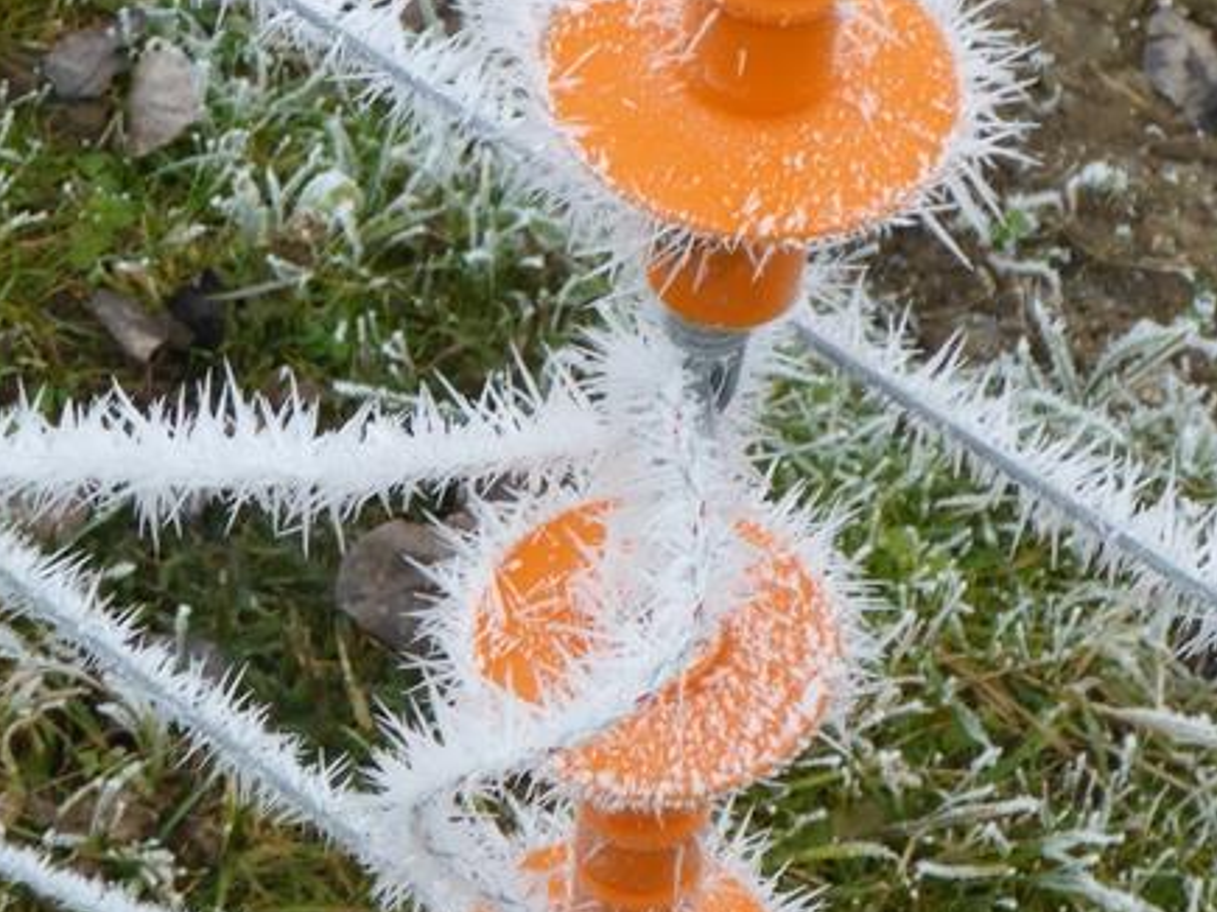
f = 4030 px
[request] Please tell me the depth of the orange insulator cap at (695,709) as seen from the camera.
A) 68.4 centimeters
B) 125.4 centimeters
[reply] A
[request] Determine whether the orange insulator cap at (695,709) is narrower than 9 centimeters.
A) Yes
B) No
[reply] A
